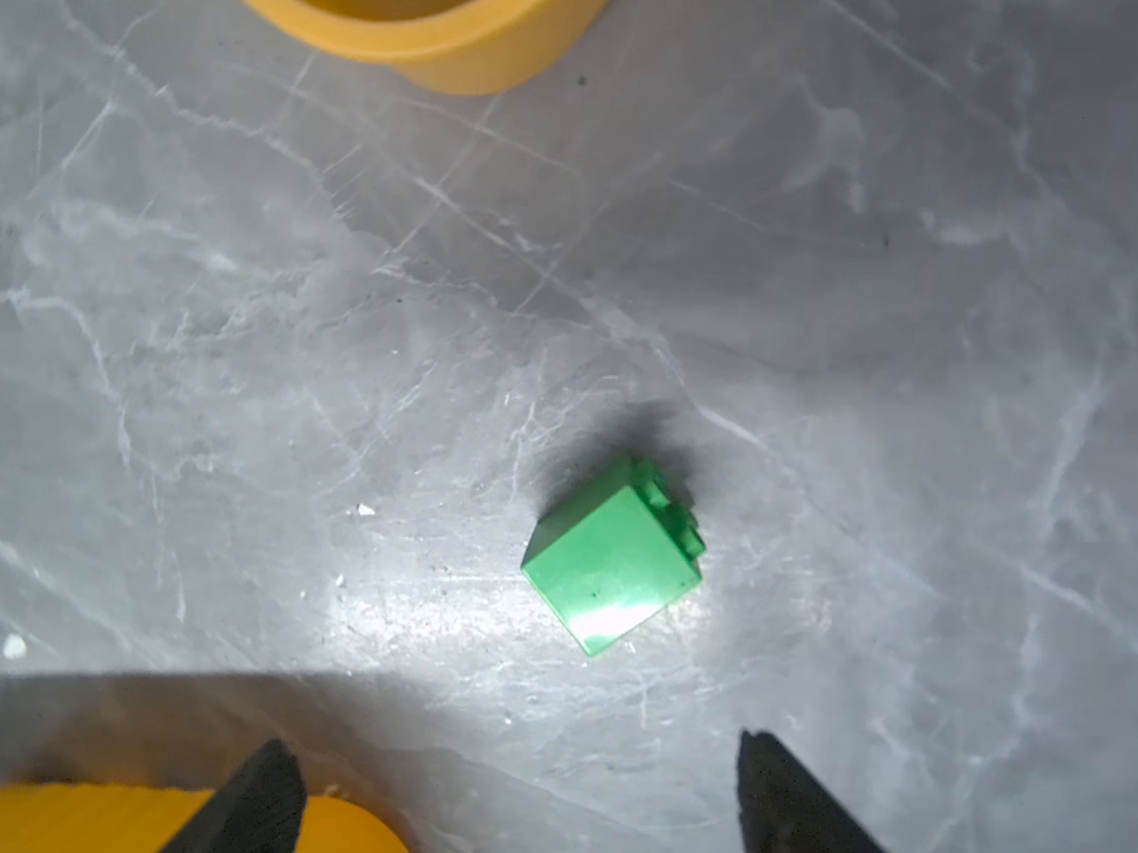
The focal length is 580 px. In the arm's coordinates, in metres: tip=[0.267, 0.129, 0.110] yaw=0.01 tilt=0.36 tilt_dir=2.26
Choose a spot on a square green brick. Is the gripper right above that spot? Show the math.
Square green brick: pixel (614, 552)
Spot straight below the gripper: (559, 583)
Error right in the picture ≈ 0.015 m
Error up in the picture ≈ 0.010 m
Picture right, in the arm's axes = (cos(yaw), sin(yaw)) = (cos(0.01), sin(0.01)) = (1.000, 0.010)
Picture up, in the arm's axes = (-sin(yaw), cos(yaw)) = (-0.010, 1.000)
Move = error right × picture right + error up × picture up = 0.015 × (1.000, 0.010) + 0.010 × (-0.010, 1.000) = (0.015, 0.010) m
Target = tip + move = (0.267, 0.129) + (0.015, 0.010) = (0.282, 0.139) m
Distance to move = √(0.015² + 0.010²) = 0.018 m
Lined up (within 0.02 m)? 0.018 < 0.02, so yes
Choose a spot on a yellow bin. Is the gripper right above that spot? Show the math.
Yellow bin: pixel (470, 10)
Spot straight below the gripper: (559, 583)
Error right in the picture ≈ -0.012 m
Error up in the picture ≈ 0.117 m
Picture right, in the arm's axes = (cos(yaw), sin(yaw)) = (cos(0.01), sin(0.01)) = (1.000, 0.010)
Picture up, in the arm's axes = (-sin(yaw), cos(yaw)) = (-0.010, 1.000)
Move = error right × picture right + error up × picture up = -0.012 × (1.000, 0.010) + 0.117 × (-0.010, 1.000) = (-0.013, 0.117) m
Target = tip + move = (0.267, 0.129) + (-0.013, 0.117) = (0.254, 0.246) m
Distance to move = √((-0.013)² + 0.117²) = 0.118 m
Lined up (within 0.02 m)? 0.118 ≥ 0.02, so no
